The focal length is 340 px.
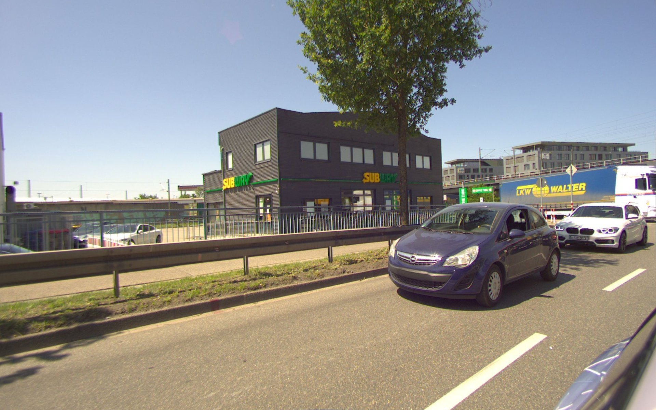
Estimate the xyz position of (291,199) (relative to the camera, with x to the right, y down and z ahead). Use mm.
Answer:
(-1853, -73, 19568)

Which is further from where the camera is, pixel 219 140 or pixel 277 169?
pixel 219 140

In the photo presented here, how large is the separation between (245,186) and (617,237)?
18336mm

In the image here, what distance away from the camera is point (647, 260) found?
8.40 meters

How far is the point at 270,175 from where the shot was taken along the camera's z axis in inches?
776

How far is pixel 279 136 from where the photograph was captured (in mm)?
19180

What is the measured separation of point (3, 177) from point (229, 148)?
12.1m

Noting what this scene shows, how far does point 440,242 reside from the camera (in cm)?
506

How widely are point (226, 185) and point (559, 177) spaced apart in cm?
2906

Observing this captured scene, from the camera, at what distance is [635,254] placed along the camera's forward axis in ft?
30.3

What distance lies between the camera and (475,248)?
4843 millimetres

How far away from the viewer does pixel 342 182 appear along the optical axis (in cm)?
2235

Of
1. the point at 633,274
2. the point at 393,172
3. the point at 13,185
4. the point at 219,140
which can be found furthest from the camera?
the point at 393,172

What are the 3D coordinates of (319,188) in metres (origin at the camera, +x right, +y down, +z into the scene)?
(-0.26, -0.73, 20.96)

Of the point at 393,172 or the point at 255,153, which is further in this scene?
the point at 393,172

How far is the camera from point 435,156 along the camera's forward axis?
29995 millimetres

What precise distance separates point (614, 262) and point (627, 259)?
28.4 inches

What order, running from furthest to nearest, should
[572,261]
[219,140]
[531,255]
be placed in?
[219,140] > [572,261] > [531,255]

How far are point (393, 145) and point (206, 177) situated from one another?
14.6m

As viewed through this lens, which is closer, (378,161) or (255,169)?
(255,169)

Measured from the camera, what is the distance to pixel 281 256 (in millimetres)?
8877

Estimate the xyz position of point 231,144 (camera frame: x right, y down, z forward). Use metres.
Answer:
(-6.31, -3.73, 23.26)

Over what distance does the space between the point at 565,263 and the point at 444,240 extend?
4.91m
